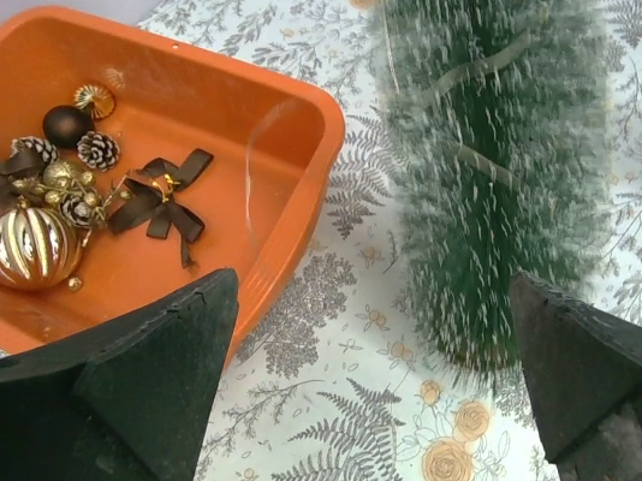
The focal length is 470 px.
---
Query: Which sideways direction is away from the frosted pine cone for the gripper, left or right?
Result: right
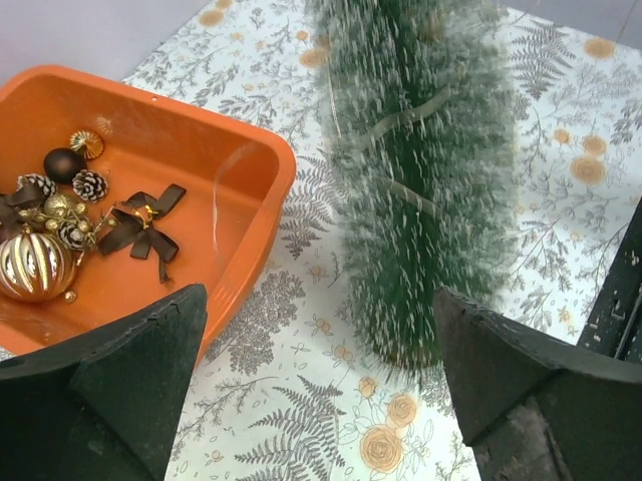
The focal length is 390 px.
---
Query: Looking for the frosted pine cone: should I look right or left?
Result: left
